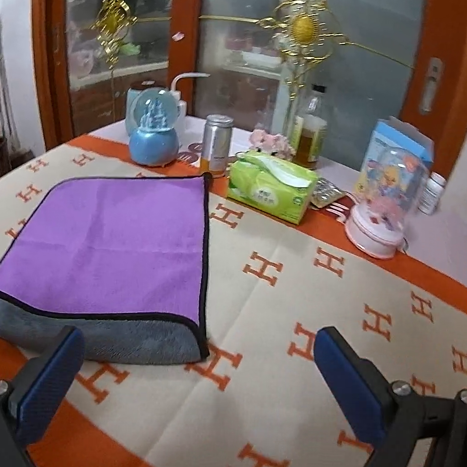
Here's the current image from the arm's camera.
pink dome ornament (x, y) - (381, 216)
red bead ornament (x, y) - no red bead ornament in this image
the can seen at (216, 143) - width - 5.2 centimeters
